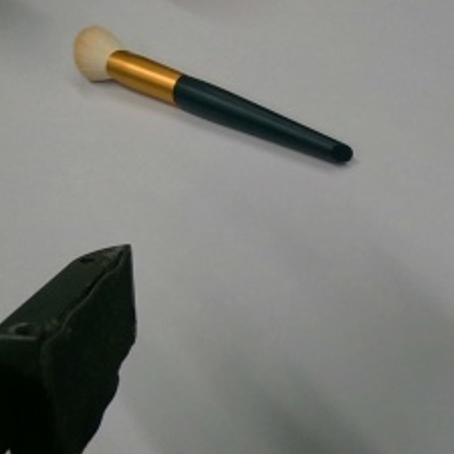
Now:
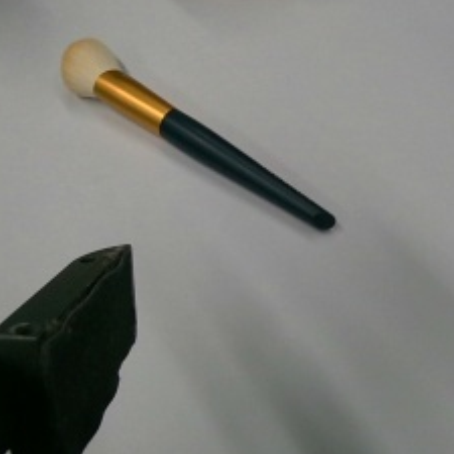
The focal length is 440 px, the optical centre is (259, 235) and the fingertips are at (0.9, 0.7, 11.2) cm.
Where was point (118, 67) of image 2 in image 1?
[126, 48]
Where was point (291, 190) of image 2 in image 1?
[305, 129]
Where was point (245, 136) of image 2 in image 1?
[254, 94]
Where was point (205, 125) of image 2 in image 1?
[216, 85]
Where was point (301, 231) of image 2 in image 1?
[318, 167]
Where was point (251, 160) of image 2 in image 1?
[263, 108]
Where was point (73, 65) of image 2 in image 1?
[85, 47]
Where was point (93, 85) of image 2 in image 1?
[105, 64]
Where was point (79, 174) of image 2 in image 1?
[96, 144]
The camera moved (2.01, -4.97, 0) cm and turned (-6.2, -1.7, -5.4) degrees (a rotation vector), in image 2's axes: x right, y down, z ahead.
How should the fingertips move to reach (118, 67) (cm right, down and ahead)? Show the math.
Match in image 1: (126, 48)
Lens distortion: small
Corrected for the turn = (126, 48) rotated by (6.2, 1.7, 5.4) degrees = (154, -21)
Parallax in y = -21 − 67 = -88 px
Pixels from centre = -21 − 235 = -256 px
Depth = (focal length × move down − pixels from centre × move ahead) ÷ parallax = (440 × (-4.97) − (-256) × 0) ÷ (-88) = (-2186.8 − 0) ÷ (-88) = -2186.8 ÷ (-88) = 24.9 cm
Right of the camera ≈ -8.1 cm
Down from the camera ≈ -9.6 cm
From the fingertips = (right, down, depth) − fingertips = (-8.1, -9.6, 24.9) − (0.9, 0.7, 11.2) = (-9.0, -10.3, 13.7) cm
If I closed now, would that point be between the fingertips? no
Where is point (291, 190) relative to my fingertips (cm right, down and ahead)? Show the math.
Match in image 1: (305, 129)
Lens distortion: small
Corrected for the turn = (305, 129) rotated by (6.2, 1.7, 5.4) degrees = (332, 82)
Parallax in y = 82 − 190 = -108 px
Pixels from centre = 82 − 235 = -153 px
Depth = (focal length × move down − pixels from centre × move ahead) ÷ parallax = (440 × (-4.97) − (-153) × 0) ÷ (-108) = (-2186.8 − 0) ÷ (-108) = -2186.8 ÷ (-108) = 20.2 cm
Right of the camera = (x − centre x) × depth ÷ focal length = (291 − 259) × 20.2 ÷ 440 = 1.5 cm
Down from the camera = (y − centre y) × depth ÷ focal length = (190 − 235) × 20.2 ÷ 440 = -2.1 cm
From the fingertips = (right, down, depth) − fingertips = (1.5, -2.1, 20.2) − (0.9, 0.7, 11.2) = (0.6, -2.8, 9.0) cm
If I closed now, would that point be between the fingertips? no
